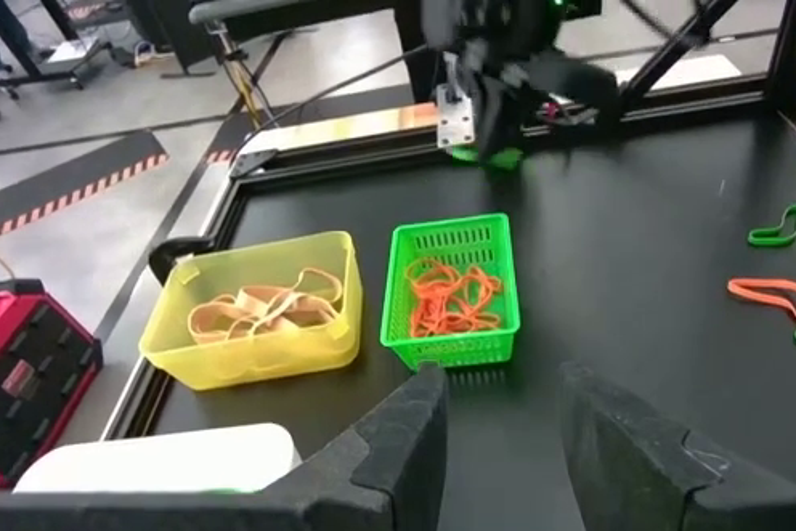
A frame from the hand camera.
### For the quickest grab of the yellow basket at (272, 355), should the gripper parked at the right or left edge of the picture be used?
a) right
b) left
b

### Would it be wrong to say the yellow basket at (272, 355) is in the right half of the picture?
a) no
b) yes
b

